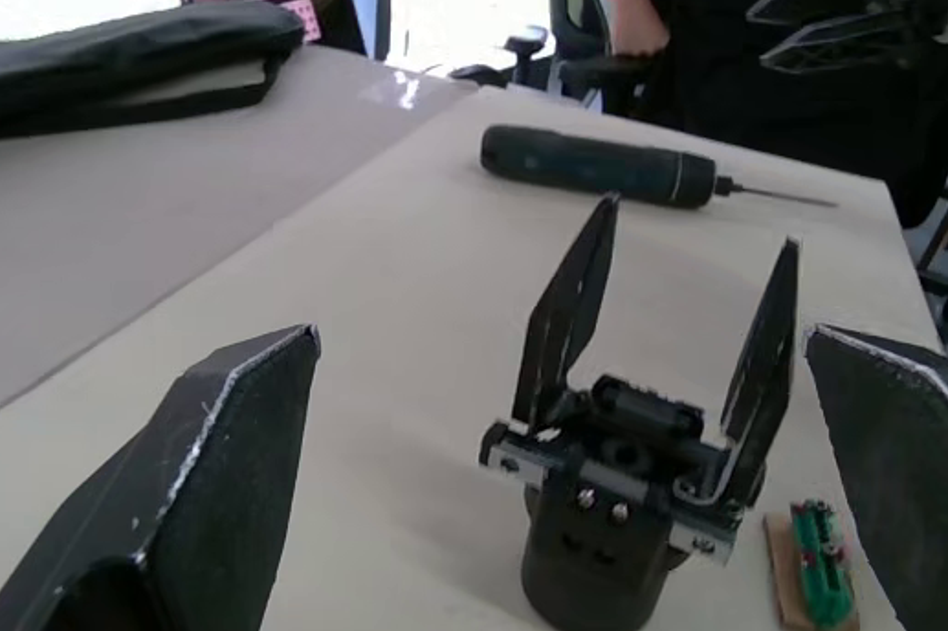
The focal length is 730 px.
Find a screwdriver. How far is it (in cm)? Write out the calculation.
Position in the image: (527, 154)
Edges: (654, 202), (662, 149)
Span in the image = √((662 − 654)² + (202 − 149)²) = 54 px
True span ≈ 4.0 cm
Depth = focal length × true span ÷ span in the image = 730 × 4.0 ÷ 54 = 54.1 cm
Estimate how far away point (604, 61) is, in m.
1.095
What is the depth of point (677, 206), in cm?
54.1
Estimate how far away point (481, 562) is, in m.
0.253
